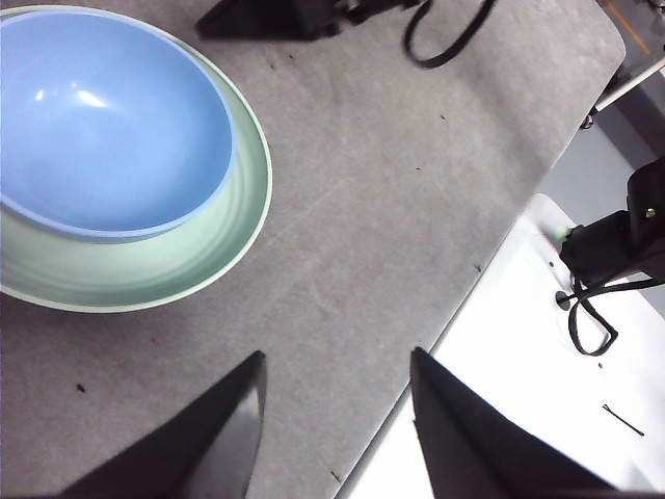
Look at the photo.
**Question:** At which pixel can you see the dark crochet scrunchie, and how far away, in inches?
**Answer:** not in the image

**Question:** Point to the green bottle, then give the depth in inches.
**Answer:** green bottle not visible

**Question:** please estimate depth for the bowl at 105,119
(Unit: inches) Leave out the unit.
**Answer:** 11.0

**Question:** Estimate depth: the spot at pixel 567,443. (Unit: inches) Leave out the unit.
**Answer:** 15.9

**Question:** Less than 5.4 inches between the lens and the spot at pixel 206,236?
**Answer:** no

